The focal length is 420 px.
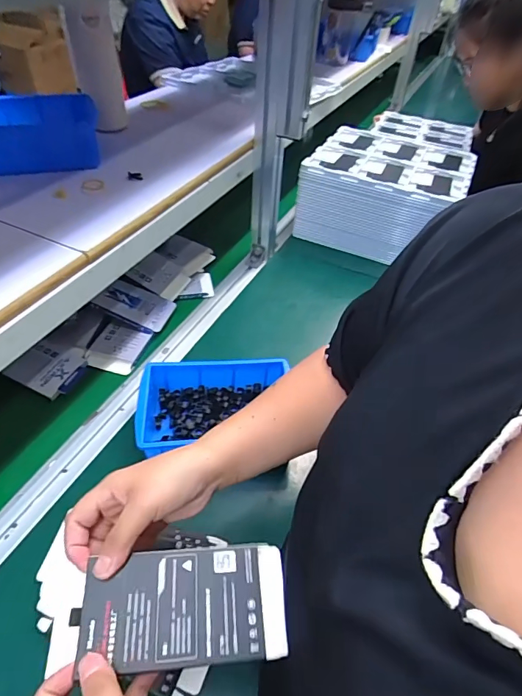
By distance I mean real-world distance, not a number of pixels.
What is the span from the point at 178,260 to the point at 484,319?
655mm

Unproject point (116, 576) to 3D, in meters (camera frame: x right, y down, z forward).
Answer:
(-0.110, 0.175, 0.322)

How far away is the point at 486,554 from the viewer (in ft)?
0.615

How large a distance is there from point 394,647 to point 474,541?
0.060 meters

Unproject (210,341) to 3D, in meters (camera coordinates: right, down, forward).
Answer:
(-0.085, -0.011, 0.715)

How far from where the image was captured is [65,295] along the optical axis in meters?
0.464

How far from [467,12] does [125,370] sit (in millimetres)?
1025

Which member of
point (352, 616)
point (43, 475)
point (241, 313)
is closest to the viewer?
point (352, 616)

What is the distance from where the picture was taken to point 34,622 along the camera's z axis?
15.77 inches

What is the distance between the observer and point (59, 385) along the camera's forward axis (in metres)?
0.600

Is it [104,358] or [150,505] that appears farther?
[104,358]

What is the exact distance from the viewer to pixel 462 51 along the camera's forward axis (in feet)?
3.179

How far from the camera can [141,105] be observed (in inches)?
31.69

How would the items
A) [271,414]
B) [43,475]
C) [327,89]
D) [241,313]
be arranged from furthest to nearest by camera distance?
[327,89]
[241,313]
[43,475]
[271,414]

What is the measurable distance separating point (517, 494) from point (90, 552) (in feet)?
1.001

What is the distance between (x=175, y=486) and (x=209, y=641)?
11.2cm

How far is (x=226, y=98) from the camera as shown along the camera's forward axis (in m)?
0.885

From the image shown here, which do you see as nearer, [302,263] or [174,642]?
[174,642]

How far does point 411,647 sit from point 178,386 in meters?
0.462

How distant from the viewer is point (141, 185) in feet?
1.951

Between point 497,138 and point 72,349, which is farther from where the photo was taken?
point 497,138

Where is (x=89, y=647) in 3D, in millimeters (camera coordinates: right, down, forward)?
(-120, 209, 294)

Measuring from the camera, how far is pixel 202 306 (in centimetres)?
77.2
